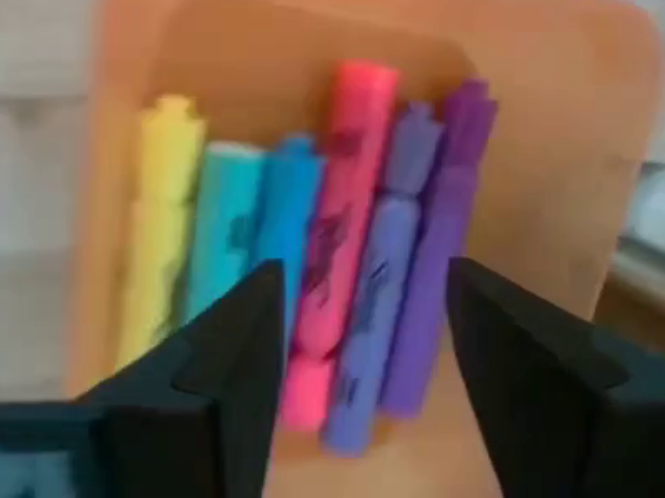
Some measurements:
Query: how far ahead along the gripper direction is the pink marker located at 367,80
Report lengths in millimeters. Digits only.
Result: 66
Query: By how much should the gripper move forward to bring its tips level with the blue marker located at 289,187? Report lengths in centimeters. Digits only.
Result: 5.6
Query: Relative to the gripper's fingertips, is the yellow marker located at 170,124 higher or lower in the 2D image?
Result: higher
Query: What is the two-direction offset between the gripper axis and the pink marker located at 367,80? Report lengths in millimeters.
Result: 2 to the right; 31 up
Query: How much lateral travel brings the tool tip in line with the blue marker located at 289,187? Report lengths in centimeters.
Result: 2.1 to the left
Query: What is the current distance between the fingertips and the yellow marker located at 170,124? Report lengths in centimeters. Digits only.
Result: 7.8
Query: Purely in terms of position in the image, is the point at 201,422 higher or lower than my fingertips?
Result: lower
